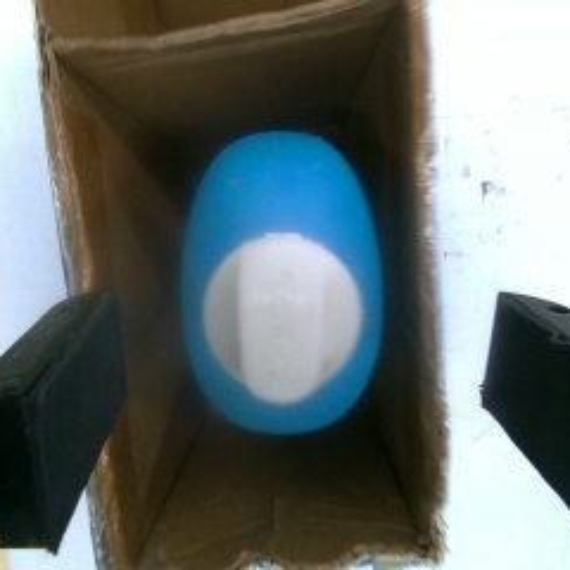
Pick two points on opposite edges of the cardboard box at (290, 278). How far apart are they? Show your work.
Real span ≈ 9.6 cm
Edges: (76, 289), (434, 271)
Apparent span = sqrt((434 - 76)^2 + (289 - 271)^2) = 358 px
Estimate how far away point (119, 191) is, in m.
0.18
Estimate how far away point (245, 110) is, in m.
0.20
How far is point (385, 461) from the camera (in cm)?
18.6
